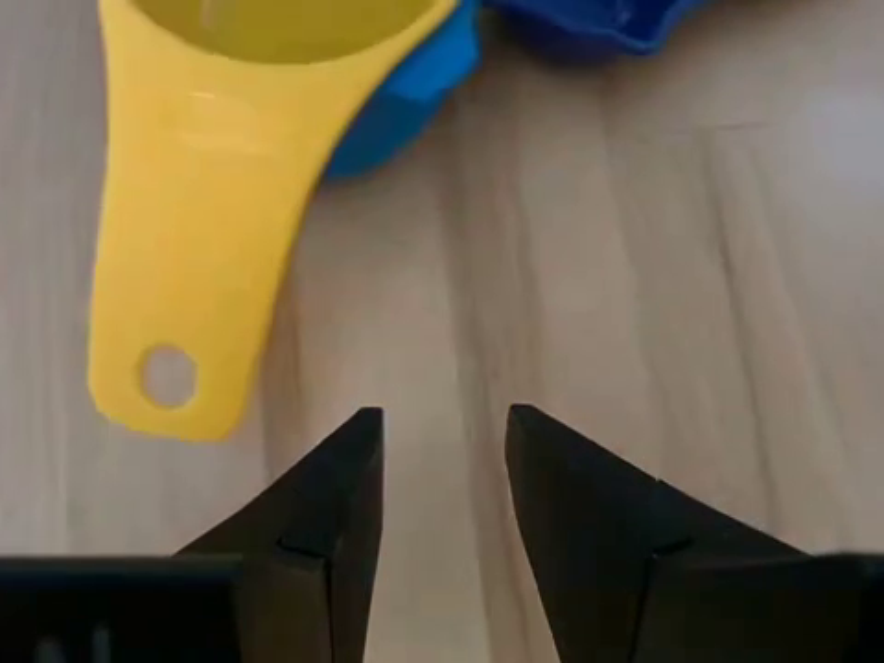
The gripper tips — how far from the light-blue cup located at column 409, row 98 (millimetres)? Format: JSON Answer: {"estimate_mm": 63}
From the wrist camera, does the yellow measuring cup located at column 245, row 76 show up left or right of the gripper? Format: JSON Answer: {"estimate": "left"}
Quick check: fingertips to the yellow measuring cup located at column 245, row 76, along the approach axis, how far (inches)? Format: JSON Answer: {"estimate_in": 0.5}
